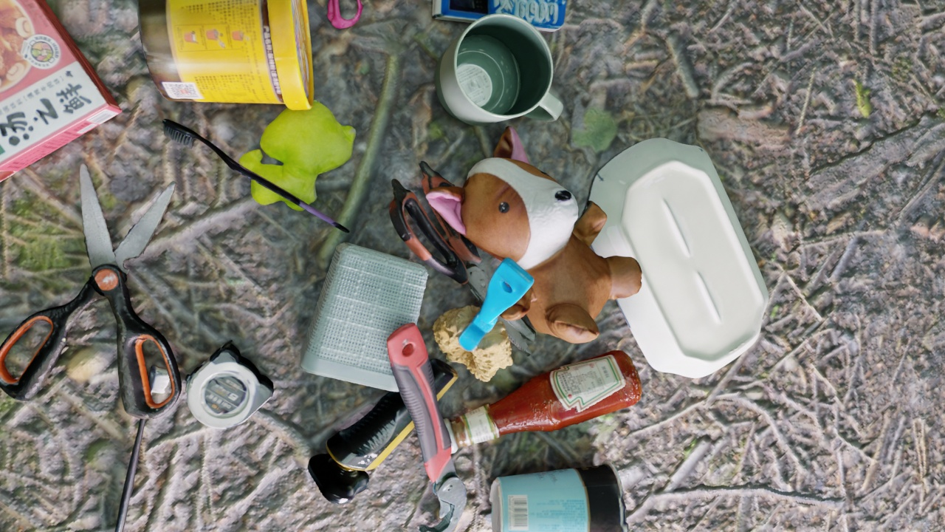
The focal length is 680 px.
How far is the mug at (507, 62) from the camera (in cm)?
59.8
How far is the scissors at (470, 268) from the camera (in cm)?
64.6
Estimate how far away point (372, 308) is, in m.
0.563
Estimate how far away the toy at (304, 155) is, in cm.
60.3
